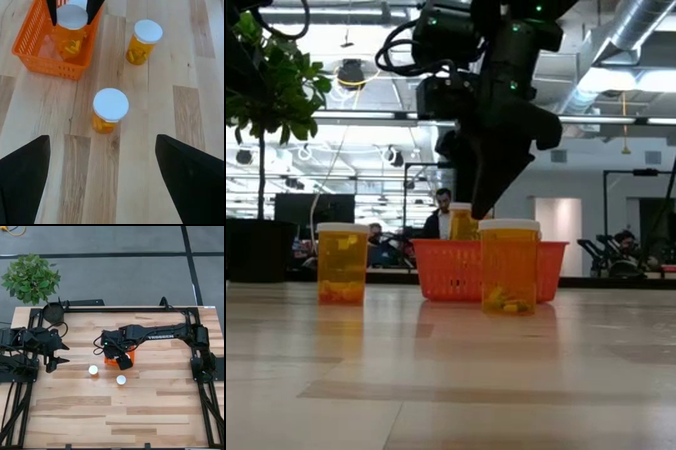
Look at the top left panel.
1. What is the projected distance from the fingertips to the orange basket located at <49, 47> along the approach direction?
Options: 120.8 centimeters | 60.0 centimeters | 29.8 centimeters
29.8 centimeters
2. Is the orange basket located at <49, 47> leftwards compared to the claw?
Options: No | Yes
Yes
